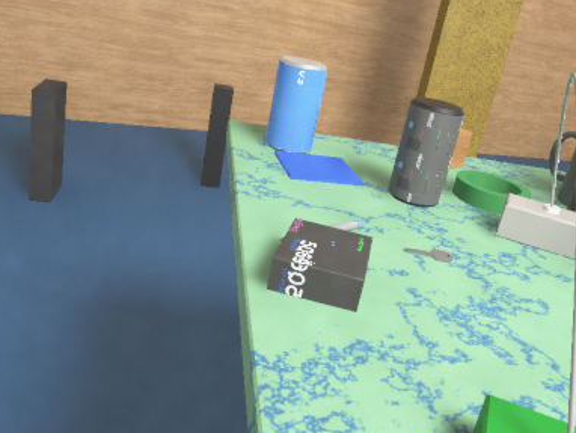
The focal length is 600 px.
What's the length of the vector from the tile at 317,168 to the can at 296,104?
=> 9.2 centimetres
Determine the distance from the surface at 441,208 to the surface at 329,380.
=> 39.5 centimetres
Is the surface at 329,380 or the can at 296,104 the nearer one?
=> The surface at 329,380
Is the tile at 317,168 nearer than 40 centimetres to the camera or not? (yes/no)
=> No
Guess how far the surface at 427,201 is from the lens.
=> 70.7 centimetres
What is the distance between the camera and the surface at 441,208?
=> 72.1 centimetres
what depth is the surface at 49,430 at
=> 115.4 centimetres
What is the depth separation between the surface at 246,192 and the surface at 486,49, the farther of the two?
=> 163.2 centimetres
